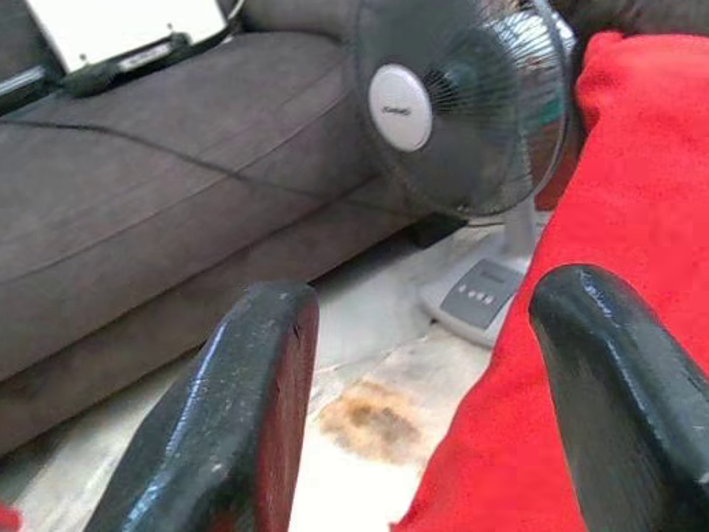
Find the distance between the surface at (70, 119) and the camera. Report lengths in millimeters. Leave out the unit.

794

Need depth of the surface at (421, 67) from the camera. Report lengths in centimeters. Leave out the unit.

60.9

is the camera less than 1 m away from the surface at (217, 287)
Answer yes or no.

Yes

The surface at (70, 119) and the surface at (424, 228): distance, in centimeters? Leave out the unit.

59.6

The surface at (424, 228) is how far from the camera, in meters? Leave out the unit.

1.049

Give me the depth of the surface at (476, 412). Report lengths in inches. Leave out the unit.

18.3

